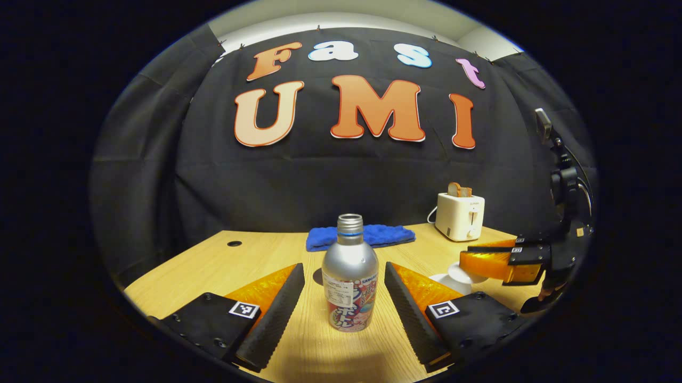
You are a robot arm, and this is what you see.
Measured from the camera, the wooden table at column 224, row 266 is 32 cm away.
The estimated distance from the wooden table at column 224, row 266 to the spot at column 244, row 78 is 90 cm.
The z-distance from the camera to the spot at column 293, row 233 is 62 cm.
